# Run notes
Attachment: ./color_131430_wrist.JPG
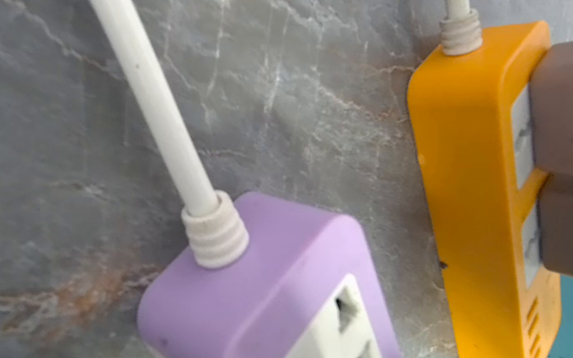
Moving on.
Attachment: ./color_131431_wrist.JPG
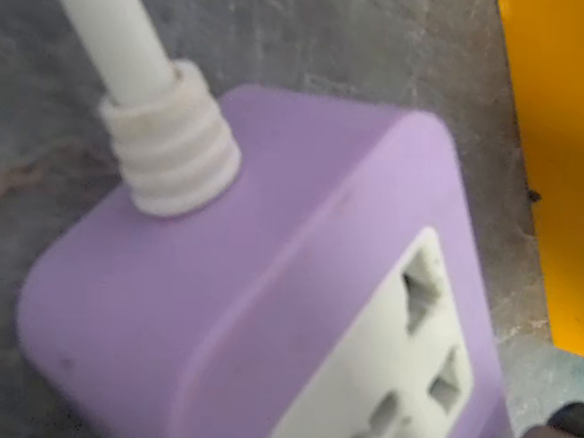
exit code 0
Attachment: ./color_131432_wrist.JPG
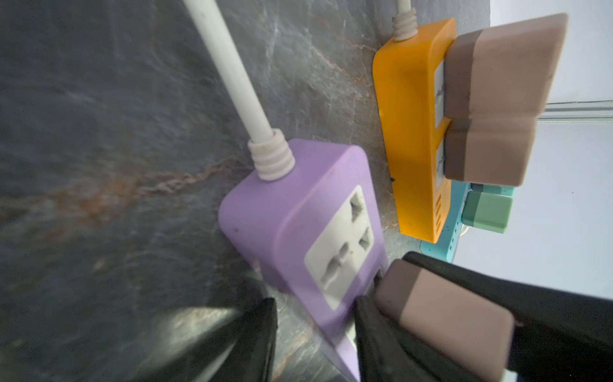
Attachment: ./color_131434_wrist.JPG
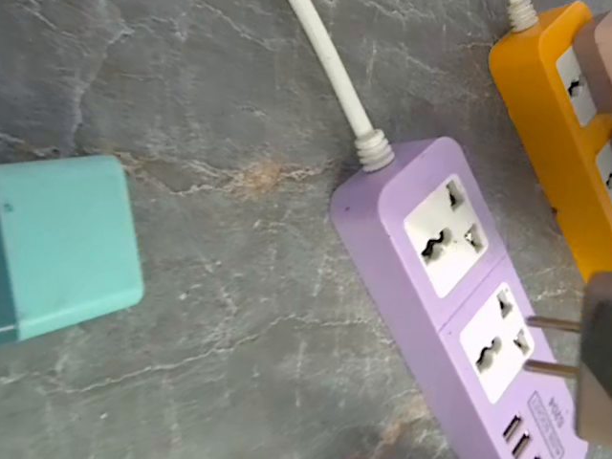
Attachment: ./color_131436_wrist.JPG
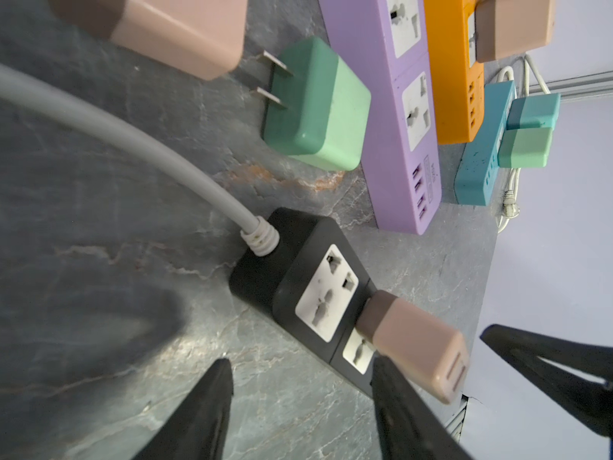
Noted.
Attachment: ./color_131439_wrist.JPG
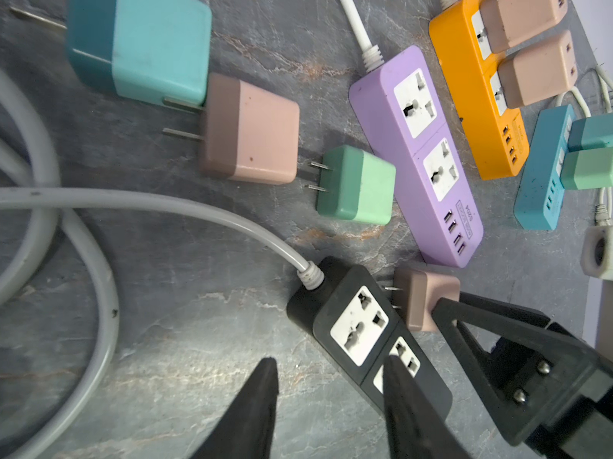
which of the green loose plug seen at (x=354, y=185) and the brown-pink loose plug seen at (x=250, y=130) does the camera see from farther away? The green loose plug.
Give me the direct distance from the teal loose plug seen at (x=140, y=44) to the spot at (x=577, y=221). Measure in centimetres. 64.8 cm.
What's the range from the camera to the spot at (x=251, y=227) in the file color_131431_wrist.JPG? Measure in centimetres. 6.2 cm.
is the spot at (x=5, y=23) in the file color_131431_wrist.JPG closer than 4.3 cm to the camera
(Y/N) N.
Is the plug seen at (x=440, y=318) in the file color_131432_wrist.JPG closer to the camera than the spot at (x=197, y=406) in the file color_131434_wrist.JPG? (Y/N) Y.
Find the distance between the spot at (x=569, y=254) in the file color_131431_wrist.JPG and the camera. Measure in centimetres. 17.6 cm.
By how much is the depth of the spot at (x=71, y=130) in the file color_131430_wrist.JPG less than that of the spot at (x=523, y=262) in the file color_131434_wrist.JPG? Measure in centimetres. 23.2 cm.
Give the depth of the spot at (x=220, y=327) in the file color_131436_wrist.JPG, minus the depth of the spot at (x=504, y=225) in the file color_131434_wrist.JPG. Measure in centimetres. -18.5 cm.
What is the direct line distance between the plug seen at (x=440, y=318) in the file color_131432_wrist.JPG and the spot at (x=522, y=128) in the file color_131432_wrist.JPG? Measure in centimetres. 11.6 cm.
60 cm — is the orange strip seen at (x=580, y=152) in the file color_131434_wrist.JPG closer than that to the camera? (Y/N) Y.
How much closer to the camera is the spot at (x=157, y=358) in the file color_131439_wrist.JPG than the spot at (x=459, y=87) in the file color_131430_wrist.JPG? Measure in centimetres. 2.7 cm.
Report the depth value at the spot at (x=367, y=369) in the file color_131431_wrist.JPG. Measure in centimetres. 7.1 cm.
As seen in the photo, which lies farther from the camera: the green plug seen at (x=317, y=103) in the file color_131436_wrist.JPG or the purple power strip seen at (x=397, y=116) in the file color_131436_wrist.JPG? The purple power strip.
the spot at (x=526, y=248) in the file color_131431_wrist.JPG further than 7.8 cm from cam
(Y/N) Y.
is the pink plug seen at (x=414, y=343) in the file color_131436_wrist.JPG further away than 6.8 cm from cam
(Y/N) Y.
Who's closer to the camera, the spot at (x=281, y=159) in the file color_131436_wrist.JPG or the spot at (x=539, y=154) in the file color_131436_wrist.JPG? The spot at (x=281, y=159) in the file color_131436_wrist.JPG.
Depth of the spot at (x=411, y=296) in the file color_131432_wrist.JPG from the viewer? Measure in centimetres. 8.9 cm.
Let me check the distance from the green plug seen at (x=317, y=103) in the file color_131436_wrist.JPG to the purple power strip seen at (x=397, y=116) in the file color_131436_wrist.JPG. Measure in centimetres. 6.1 cm.
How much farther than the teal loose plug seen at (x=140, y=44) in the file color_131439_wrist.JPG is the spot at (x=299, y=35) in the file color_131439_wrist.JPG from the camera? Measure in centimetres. 6.0 cm.
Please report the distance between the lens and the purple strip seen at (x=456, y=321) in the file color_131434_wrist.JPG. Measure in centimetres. 24.5 cm.
